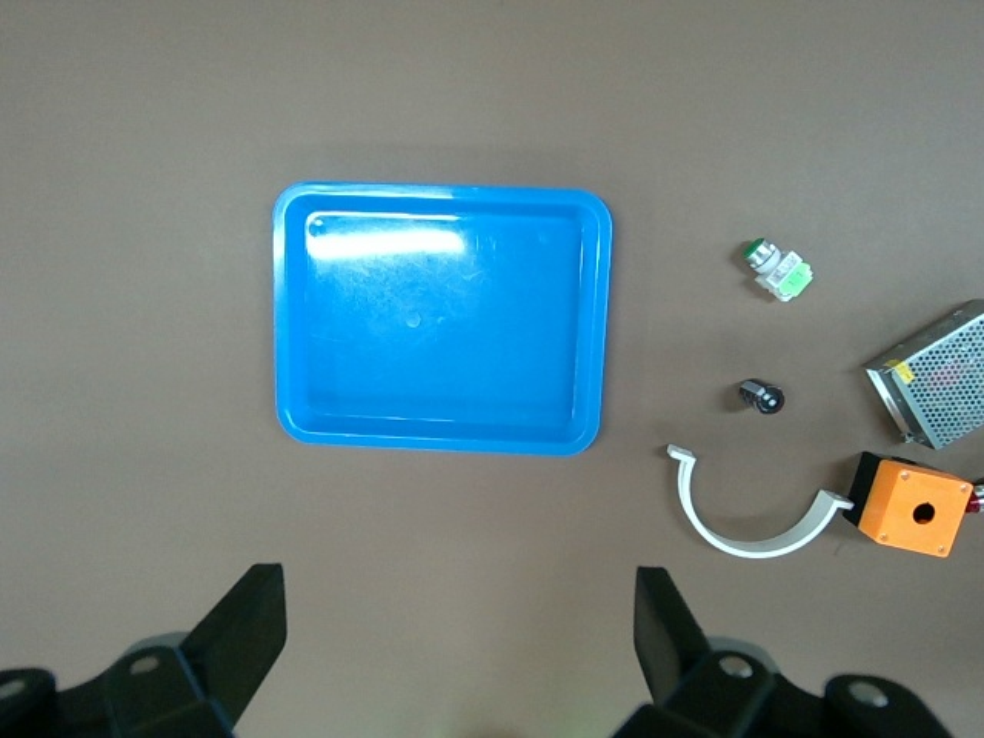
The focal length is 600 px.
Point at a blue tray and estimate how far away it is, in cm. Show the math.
Position in the image: (438, 311)
Opposite edges: (275, 311), (605, 324)
Span in the image = sqrt((605 - 275)^2 + (324 - 311)^2) = 330 px
True span ≈ 33.3 cm
Distance from the camera = focal length * true span / span in the image = 600 * 33.3 / 330 = 60.5 cm
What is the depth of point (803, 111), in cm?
57.8
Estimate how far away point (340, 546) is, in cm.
66.8
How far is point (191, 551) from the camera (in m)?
0.68
